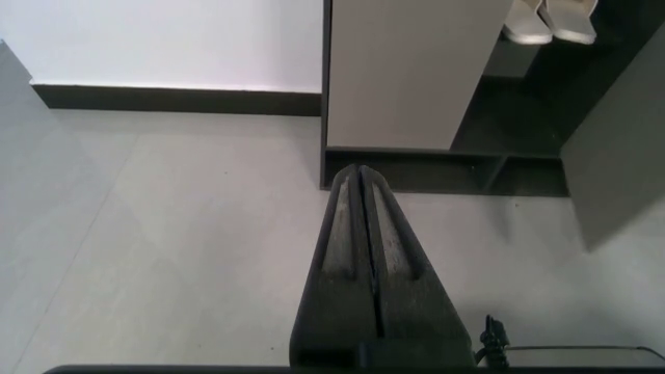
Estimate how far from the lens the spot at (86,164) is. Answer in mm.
~604 mm
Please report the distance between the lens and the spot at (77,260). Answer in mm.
~488 mm
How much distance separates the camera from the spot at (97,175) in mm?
~591 mm
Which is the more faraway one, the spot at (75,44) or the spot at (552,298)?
the spot at (75,44)
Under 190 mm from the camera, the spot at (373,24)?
no
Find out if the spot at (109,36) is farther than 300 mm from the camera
yes
